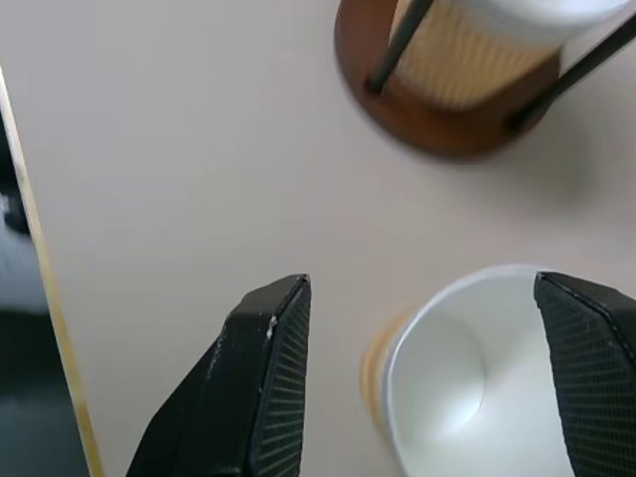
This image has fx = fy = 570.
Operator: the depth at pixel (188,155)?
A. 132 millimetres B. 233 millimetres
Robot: B
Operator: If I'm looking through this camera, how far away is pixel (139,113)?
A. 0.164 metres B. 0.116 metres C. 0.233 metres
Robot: C
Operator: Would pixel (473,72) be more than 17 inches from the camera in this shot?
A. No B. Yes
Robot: A
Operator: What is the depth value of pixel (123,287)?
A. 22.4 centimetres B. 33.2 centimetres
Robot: A
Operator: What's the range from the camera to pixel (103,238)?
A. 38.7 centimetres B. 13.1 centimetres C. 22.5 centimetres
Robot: C
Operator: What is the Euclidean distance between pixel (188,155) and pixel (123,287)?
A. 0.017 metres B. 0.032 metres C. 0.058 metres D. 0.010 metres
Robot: C
